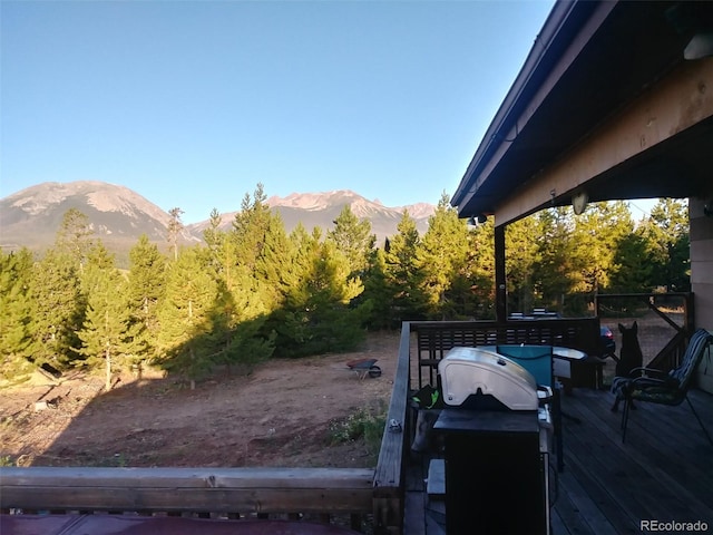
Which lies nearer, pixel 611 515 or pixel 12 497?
pixel 12 497

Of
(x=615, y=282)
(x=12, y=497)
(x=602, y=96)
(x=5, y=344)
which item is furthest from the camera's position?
(x=615, y=282)

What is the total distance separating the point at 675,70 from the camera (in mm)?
1777

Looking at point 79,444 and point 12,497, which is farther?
point 79,444

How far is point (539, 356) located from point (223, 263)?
14.9 metres

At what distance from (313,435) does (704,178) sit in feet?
22.2

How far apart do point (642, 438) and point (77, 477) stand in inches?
146

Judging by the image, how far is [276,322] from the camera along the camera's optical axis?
1803 centimetres

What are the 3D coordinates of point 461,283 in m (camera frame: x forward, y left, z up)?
(18.58, -4.42, -0.68)

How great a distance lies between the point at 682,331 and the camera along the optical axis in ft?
16.4

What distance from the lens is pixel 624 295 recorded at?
18.0 feet

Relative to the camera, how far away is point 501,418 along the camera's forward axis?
1.72 m

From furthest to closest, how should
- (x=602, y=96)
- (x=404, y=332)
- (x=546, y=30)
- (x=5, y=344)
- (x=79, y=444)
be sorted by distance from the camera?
(x=5, y=344)
(x=79, y=444)
(x=404, y=332)
(x=602, y=96)
(x=546, y=30)

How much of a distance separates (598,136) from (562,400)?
289cm

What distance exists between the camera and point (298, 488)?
51.1 inches

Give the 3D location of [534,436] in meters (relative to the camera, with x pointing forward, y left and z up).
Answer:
(1.57, -0.63, -0.60)

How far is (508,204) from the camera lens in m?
5.27

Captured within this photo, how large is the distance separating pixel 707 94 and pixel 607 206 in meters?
18.8

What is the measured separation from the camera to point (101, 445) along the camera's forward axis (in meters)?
9.09

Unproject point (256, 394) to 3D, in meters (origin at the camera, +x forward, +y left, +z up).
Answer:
(12.30, 2.77, -3.52)

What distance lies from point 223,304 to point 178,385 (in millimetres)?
2983

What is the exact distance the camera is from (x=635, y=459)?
2990 mm

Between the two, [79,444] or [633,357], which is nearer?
[633,357]
